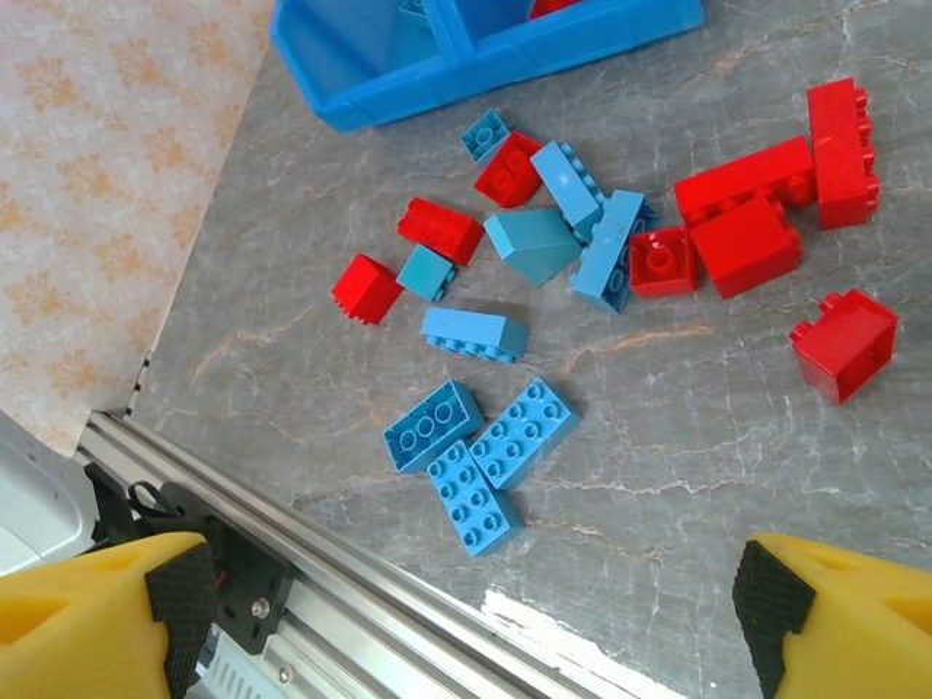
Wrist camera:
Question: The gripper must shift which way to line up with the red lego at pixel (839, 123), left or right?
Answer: Right

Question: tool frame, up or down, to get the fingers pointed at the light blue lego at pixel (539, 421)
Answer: Down

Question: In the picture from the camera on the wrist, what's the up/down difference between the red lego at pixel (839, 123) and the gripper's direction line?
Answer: 5.0 centimetres up

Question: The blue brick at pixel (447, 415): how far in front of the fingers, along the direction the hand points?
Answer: Approx. 24.4 centimetres

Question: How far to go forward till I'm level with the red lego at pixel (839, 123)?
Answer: Approx. 21.9 centimetres

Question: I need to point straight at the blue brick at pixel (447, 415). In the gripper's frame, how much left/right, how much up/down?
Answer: 1.6 centimetres to the left and 13.1 centimetres down

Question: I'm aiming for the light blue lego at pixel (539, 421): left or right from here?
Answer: Right

